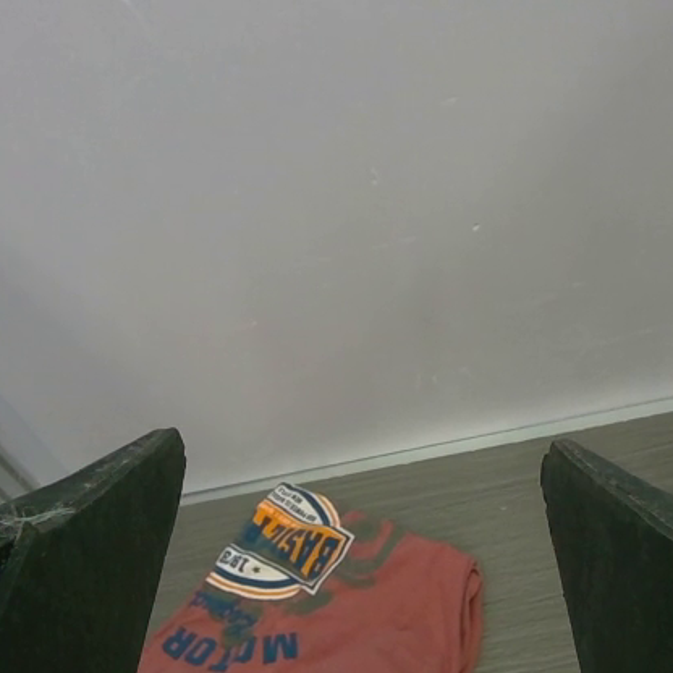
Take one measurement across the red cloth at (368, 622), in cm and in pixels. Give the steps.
True size ≈ 26.7 cm
Edges: (167, 622), (481, 622)
Size in pixels = 481 − 167 = 314 px
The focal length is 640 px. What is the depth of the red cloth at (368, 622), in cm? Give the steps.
Distance from the camera = focal length × true size ÷ size in pixels = 640 × 26.7 ÷ 314 = 54.4 cm
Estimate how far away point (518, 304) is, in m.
0.54
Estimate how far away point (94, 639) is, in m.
0.10
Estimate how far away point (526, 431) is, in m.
0.63
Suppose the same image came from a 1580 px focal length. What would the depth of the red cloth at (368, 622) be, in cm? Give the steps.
Distance from the camera = focal length × true size ÷ size in pixels = 1580 × 26.7 ÷ 314 = 134.4 cm
